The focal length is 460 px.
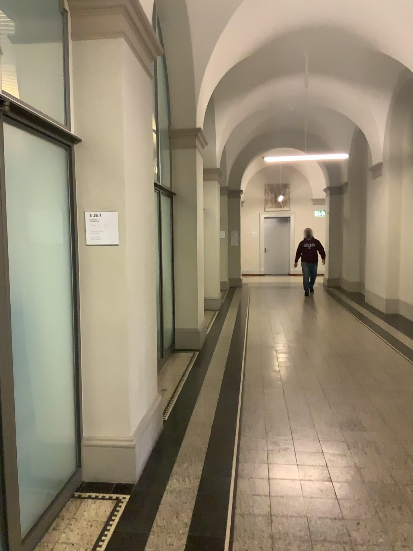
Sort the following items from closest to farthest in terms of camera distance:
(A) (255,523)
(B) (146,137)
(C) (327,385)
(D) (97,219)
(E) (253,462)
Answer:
(A) (255,523), (D) (97,219), (E) (253,462), (B) (146,137), (C) (327,385)

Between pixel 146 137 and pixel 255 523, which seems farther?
pixel 146 137

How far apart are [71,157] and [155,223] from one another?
0.89 m

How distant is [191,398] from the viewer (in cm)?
444

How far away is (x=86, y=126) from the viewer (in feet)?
9.36

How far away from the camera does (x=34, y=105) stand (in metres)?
2.80

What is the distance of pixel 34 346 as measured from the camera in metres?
2.38

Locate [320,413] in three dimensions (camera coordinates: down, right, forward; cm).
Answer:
(127, 102, 406)

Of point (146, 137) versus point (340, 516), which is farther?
point (146, 137)

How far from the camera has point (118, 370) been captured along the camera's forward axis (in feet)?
9.66

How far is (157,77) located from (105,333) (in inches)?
77.8

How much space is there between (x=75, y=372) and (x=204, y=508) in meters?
1.14

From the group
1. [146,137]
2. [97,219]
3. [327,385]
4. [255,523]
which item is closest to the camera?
[255,523]

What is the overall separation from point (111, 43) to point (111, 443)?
250 centimetres

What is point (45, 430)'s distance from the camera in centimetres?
251

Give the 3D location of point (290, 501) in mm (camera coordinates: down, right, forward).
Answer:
(1378, 504, 2723)

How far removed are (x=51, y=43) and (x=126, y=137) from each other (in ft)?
2.15

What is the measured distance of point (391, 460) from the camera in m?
3.22

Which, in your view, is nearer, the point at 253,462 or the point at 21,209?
the point at 21,209

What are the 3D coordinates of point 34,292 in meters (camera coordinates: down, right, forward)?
(0.13, -0.92, 2.47)

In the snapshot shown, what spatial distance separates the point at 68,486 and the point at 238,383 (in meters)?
2.40

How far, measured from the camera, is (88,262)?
2918 millimetres

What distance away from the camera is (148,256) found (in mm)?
3451
